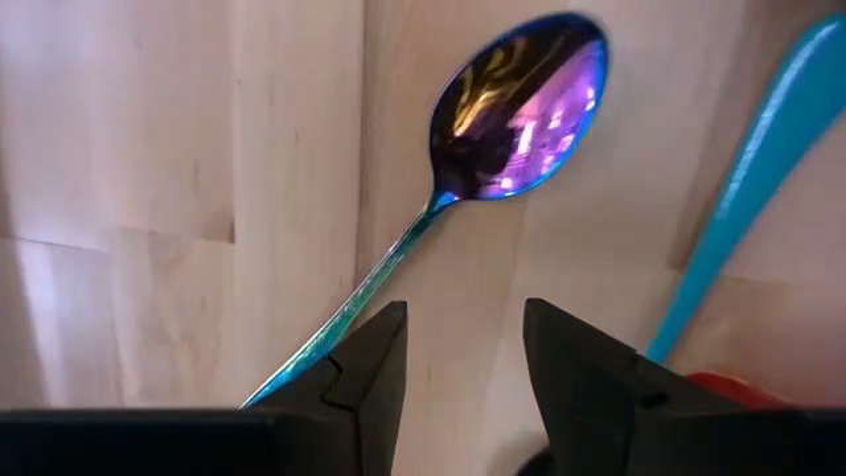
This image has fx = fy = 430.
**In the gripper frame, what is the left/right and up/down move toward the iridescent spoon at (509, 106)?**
Right by 1.0 centimetres, then up by 5.1 centimetres.

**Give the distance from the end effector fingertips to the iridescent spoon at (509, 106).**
5.3 centimetres.

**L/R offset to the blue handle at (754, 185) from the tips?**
Right by 7.7 centimetres.

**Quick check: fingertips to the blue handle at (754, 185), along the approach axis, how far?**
1.5 centimetres.

